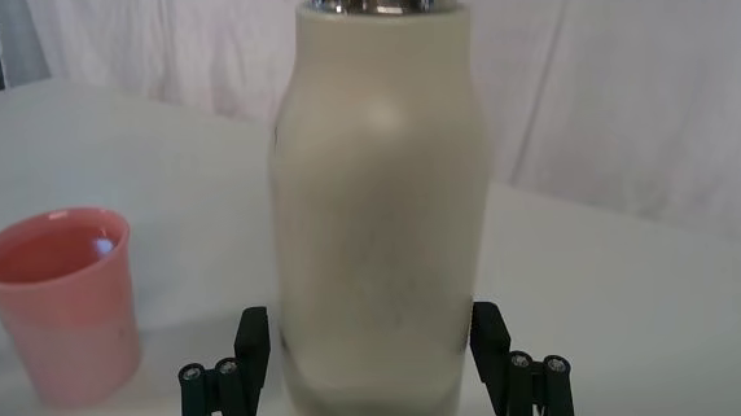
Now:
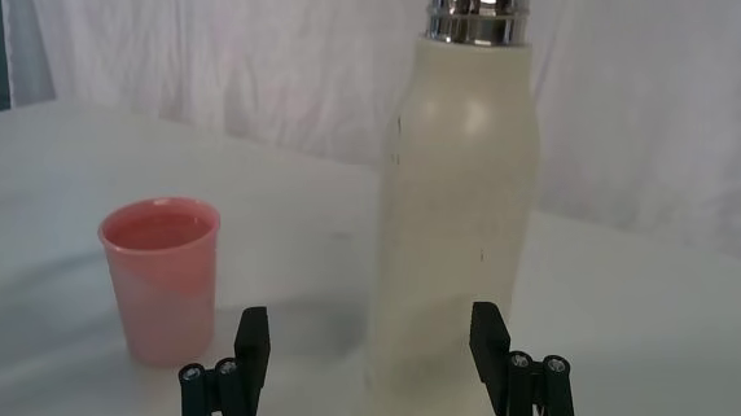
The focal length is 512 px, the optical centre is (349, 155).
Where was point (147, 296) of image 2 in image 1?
[32, 334]
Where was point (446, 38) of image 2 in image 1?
[335, 6]
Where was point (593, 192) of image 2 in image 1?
[616, 173]
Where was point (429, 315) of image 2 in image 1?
[339, 392]
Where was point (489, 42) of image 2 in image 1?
[399, 8]
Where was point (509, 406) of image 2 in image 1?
on the gripper
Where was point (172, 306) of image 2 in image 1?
[68, 344]
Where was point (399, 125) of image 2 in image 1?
[281, 133]
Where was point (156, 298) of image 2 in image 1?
[44, 336]
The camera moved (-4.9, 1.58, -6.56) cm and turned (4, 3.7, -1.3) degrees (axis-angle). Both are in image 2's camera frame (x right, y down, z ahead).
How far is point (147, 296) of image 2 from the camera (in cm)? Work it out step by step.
Same point in image 1: (32, 334)
Lens distortion: small
Corrected for the turn = (32, 334) rotated by (-4, -3.7, 1.3) degrees = (-30, 376)
Parallax in x = -30 − 147 = -177 px
Pixels from centre = -30 − 349 = -379 px
Depth = (focal length × move right − pixels from centre × move ahead) / parallax = (512 × (-4.9) − (-379) × (-6.56)) / (-177) = (-2508.8 − 2486.24) / (-177) = -4995.04 / (-177) = 28.2 cm
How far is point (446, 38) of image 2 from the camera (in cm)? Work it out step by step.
Same point in image 1: (335, 6)
Lens distortion: small
Corrected for the turn = (335, 6) rotated by (-4, -3.7, 1.3) degrees = (305, 43)
Parallax in x = 305 − 446 = -141 px
Pixels from centre = 305 − 349 = -44 px
Depth = (focal length × move right − pixels from centre × move ahead) / parallax = (512 × (-4.9) − (-44) × (-6.56)) / (-141) = (-2508.8 − 288.64) / (-141) = -2797.44 / (-141) = 19.8 cm
